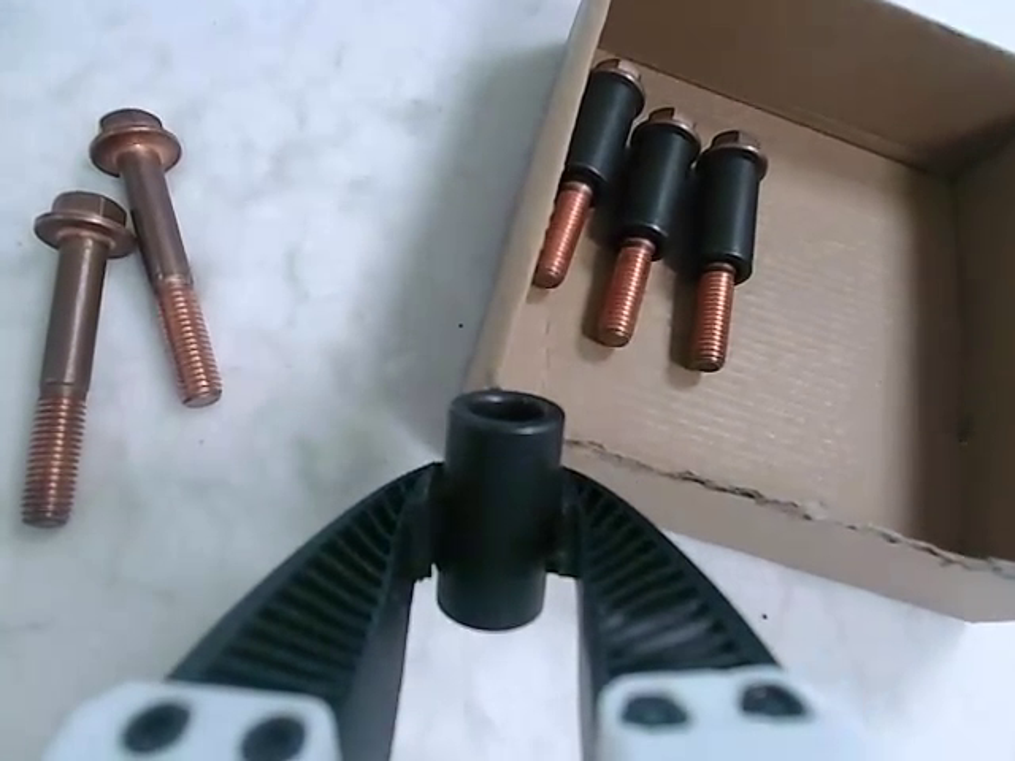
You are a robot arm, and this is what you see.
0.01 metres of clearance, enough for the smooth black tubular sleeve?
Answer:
no
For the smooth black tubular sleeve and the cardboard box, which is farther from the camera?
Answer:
cardboard box
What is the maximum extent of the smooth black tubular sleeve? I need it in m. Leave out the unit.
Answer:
0.042
